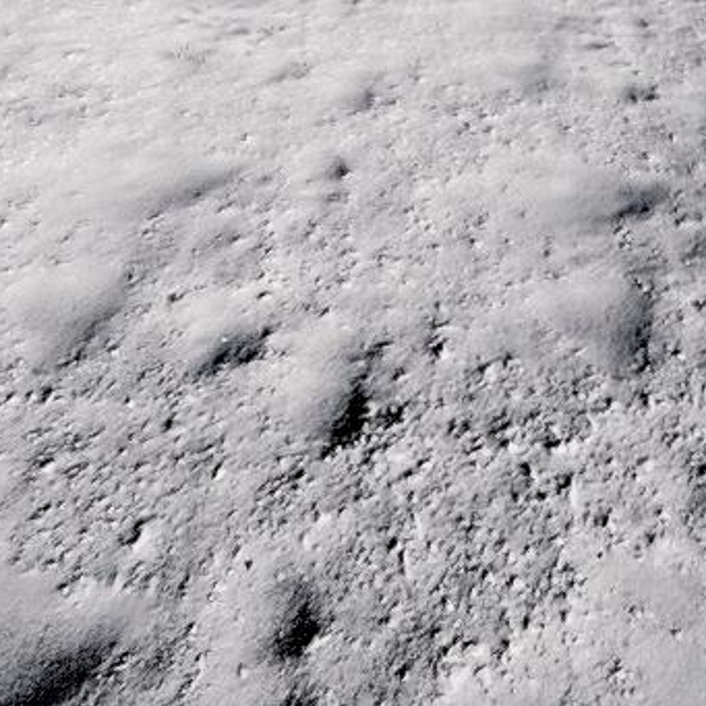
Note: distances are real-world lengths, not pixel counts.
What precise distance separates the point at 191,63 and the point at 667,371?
6245 millimetres

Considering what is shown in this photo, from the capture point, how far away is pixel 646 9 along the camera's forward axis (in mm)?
9453

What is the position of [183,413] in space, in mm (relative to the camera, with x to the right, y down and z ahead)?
(-1153, 388, 4552)

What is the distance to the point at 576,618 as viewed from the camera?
3.59m

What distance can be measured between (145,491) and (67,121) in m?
4.54

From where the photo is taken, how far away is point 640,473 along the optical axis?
163 inches

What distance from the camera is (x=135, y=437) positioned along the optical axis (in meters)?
4.43

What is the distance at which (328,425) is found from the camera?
4452 mm

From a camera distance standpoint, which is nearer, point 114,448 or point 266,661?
point 266,661

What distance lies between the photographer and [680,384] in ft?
15.1

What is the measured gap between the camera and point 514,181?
6266mm

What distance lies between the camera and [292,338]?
4.99 m

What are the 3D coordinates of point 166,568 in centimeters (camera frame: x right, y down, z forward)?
(-104, 119, 383)

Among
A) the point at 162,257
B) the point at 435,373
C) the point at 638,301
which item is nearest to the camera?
the point at 435,373

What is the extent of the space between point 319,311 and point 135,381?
145 cm

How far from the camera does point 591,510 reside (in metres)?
4.00

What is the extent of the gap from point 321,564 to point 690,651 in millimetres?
1934

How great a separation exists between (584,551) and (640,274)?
257 centimetres

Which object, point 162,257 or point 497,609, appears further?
point 162,257

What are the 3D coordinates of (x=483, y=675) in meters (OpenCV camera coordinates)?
(0.65, 1.58, 3.42)

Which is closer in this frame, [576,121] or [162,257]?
[162,257]

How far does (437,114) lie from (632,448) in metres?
4.32

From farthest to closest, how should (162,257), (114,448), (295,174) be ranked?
(295,174), (162,257), (114,448)
